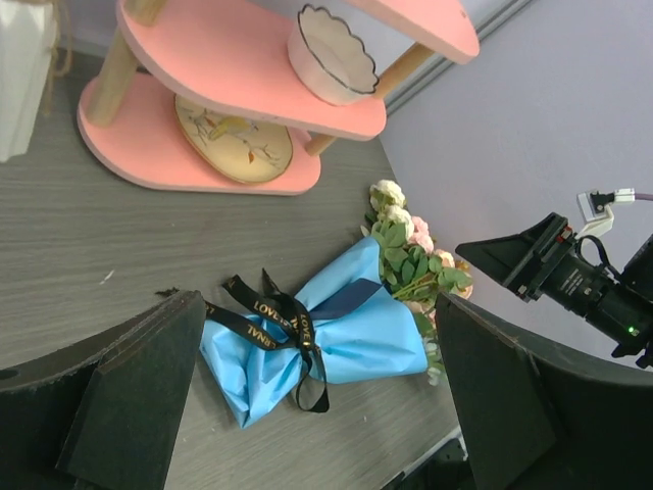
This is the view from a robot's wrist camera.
What's the camera depth reading for the spot at (179, 177)? Use a full sentence. -> The photo places the spot at (179, 177) at a depth of 536 millimetres.
What's the camera depth reading for the spot at (38, 433)? Use a full sentence. -> The photo places the spot at (38, 433) at a depth of 63 millimetres.
What's the camera depth reading for the spot at (555, 110)? Use a full sentence. -> The photo places the spot at (555, 110) at a depth of 756 millimetres.
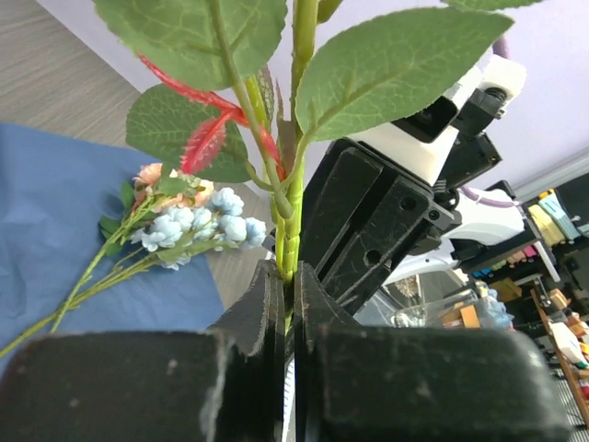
What's the camera depth reading for the spot at (105, 104)? Use a full sentence. -> The photo places the spot at (105, 104) at a depth of 610 millimetres.
What's the camera depth reading for the spot at (151, 343)? Use a full sentence. -> The photo places the spot at (151, 343) at a depth of 33 millimetres.
What's the camera depth reading for the spot at (52, 190)? Use a full sentence. -> The photo places the spot at (52, 190) at a depth of 472 millimetres.
